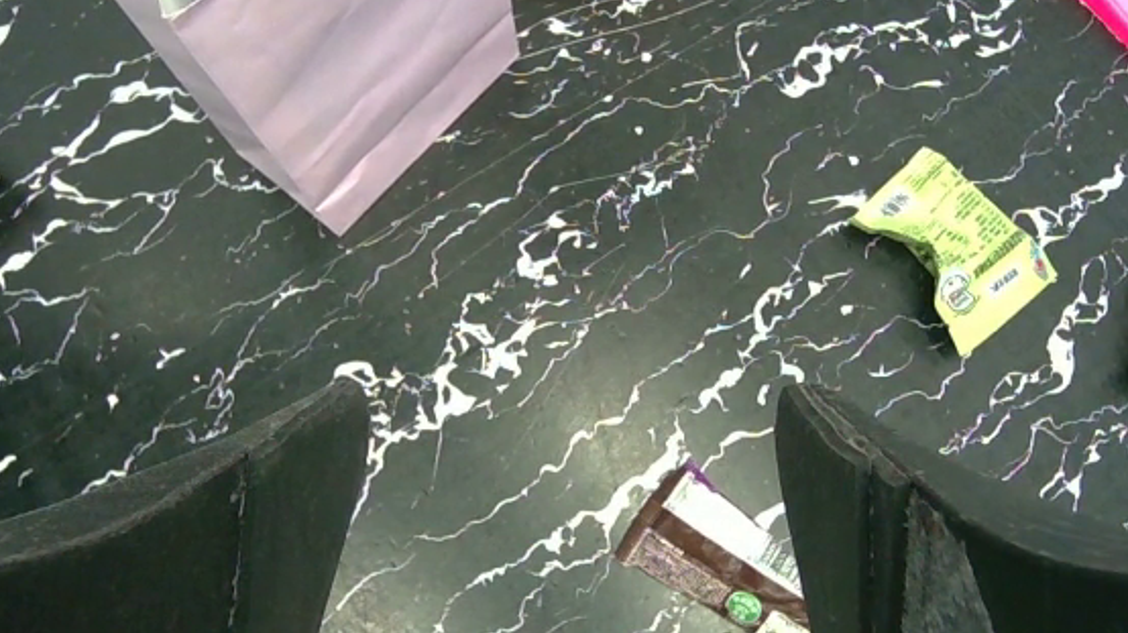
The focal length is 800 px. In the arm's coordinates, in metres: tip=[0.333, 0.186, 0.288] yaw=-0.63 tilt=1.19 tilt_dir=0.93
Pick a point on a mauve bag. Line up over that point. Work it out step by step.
Mauve bag: pixel (332, 55)
Spot straight below the gripper: (574, 503)
Offset right in the image: about -0.099 m
Offset up in the image: about 0.164 m
Image right, in the arm's axes = (cos(yaw), sin(yaw)) = (cos(-0.63), sin(-0.63)) = (0.808, -0.589)
Image up, in the arm's axes = (-sin(yaw), cos(yaw)) = (0.589, 0.808)
Move = offset right * image right + offset up * image up = -0.099 * (0.808, -0.589) + 0.164 * (0.589, 0.808) = (0.017, 0.191) m
Goal = tip + move = (0.333, 0.186) + (0.017, 0.191) = (0.350, 0.377) m
Distance to move = sqrt(0.017^2 + 0.191^2) = 0.192 m
Lined up already (within 0.02 m)? 0.192 >= 0.02, so no
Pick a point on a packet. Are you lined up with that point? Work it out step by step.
Packet: pixel (988, 267)
Spot straight below the gripper: (574, 503)
Offset right in the image: about 0.222 m
Offset up in the image: about 0.121 m
Image right, in the arm's axes = (cos(yaw), sin(yaw)) = (cos(-0.63), sin(-0.63)) = (0.808, -0.589)
Image up, in the arm's axes = (-sin(yaw), cos(yaw)) = (0.589, 0.808)
Move = offset right * image right + offset up * image up = 0.222 * (0.808, -0.589) + 0.121 * (0.589, 0.808) = (0.251, -0.033) m
Goal = tip + move = (0.333, 0.186) + (0.251, -0.033) = (0.584, 0.153) m
Distance to move = sqrt(0.251^2 + (-0.033)^2) = 0.253 m
Lined up (within 0.02 m)? 0.253 >= 0.02, so no
